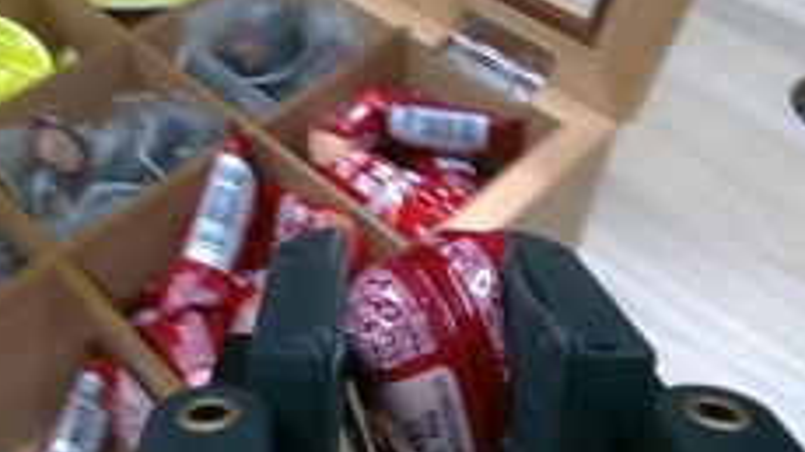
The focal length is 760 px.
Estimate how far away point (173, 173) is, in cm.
23.9
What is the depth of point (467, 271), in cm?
9.2
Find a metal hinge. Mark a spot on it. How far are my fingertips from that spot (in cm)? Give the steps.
Where the fingertips would meet: pixel (408, 285), depth ~ 11.2 cm
Metal hinge: pixel (488, 50), depth ~ 25.6 cm
Forward = object depth - fingertip depth = 25.6 - 11.2 = 14.4 cm
Right of the fingertips ~ 3.8 cm
Down from the fingertips ~ -7.0 cm
Distance = sqrt(forward**2 + right**2 + down**2) = sqrt(14.4**2 + 3.8**2 + (-7.0)**2) = 16.5 cm
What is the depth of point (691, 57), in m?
0.37
